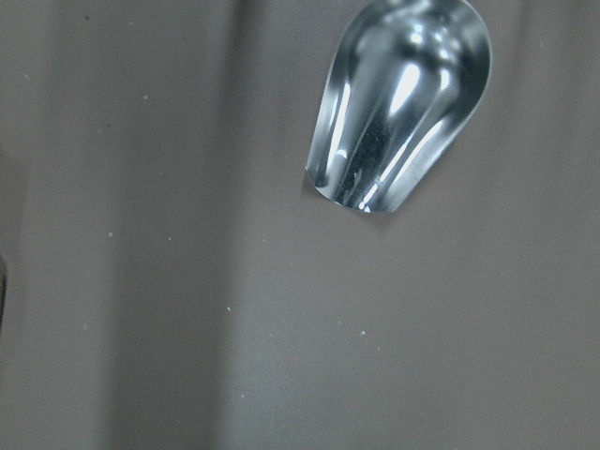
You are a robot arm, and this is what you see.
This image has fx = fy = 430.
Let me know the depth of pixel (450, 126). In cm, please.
28 centimetres
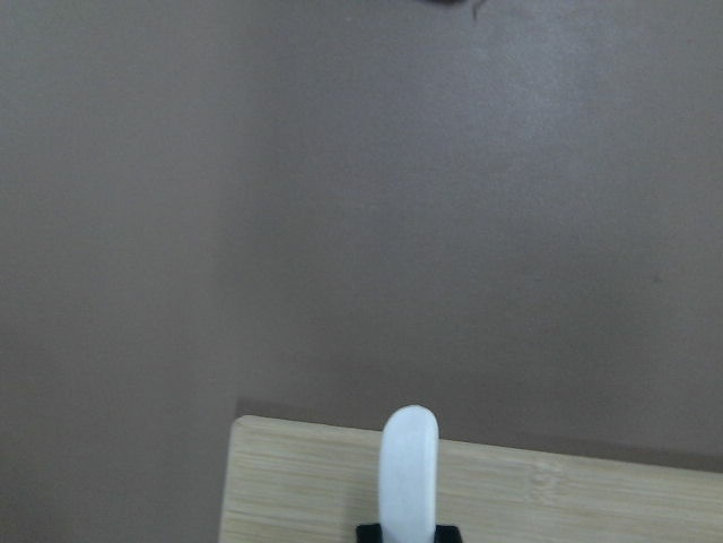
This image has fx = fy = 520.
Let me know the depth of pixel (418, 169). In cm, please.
27 centimetres
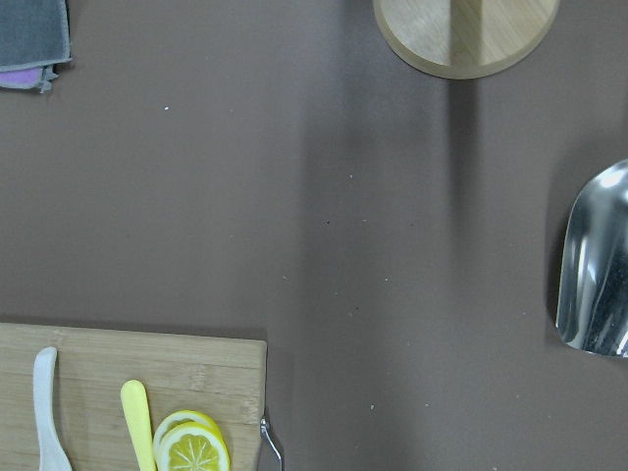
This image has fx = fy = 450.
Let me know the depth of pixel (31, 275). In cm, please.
43 centimetres
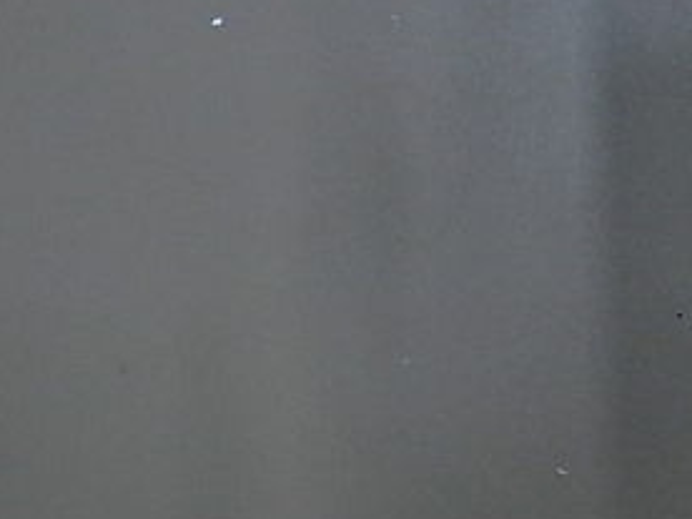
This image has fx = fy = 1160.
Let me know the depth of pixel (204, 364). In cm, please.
39 centimetres
